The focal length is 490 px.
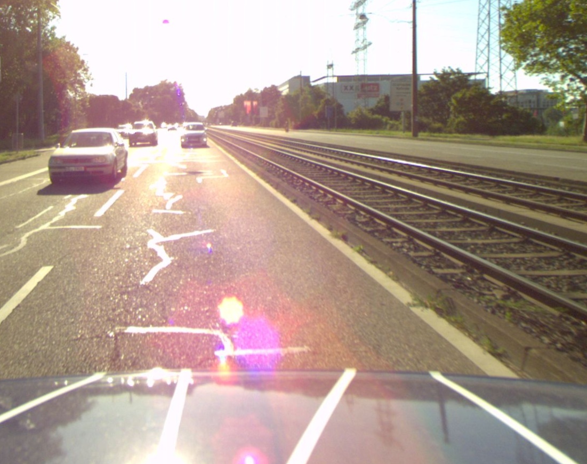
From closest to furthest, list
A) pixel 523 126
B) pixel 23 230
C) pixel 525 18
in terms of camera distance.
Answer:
pixel 23 230, pixel 525 18, pixel 523 126

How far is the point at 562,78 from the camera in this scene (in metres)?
36.0

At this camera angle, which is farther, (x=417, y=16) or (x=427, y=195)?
(x=417, y=16)

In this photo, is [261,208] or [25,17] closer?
[261,208]

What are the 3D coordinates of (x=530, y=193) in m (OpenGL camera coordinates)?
(4.97, 0.99, -12.12)

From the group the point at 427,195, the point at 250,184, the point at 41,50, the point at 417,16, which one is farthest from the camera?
the point at 417,16

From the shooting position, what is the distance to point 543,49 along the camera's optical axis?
31.7 metres

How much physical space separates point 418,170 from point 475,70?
54033 millimetres

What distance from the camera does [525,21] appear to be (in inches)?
1167

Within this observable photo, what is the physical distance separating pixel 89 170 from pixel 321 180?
21.5 feet

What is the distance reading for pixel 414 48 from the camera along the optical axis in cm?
4275

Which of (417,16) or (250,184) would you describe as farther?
(417,16)

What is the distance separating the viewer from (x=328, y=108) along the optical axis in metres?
78.5

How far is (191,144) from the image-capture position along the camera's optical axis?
30310 mm

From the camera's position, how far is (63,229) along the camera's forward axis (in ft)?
23.9

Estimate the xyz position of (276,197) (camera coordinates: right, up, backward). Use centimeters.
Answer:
(-44, 71, -1026)

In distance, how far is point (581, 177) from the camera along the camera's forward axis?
14781 millimetres

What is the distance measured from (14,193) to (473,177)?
1182cm

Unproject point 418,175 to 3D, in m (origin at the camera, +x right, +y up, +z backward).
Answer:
(3.61, 1.85, -16.05)

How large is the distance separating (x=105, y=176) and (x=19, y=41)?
2596 centimetres

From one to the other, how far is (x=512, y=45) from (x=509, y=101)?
32690mm

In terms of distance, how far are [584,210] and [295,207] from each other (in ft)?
17.7

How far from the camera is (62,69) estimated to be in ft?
124
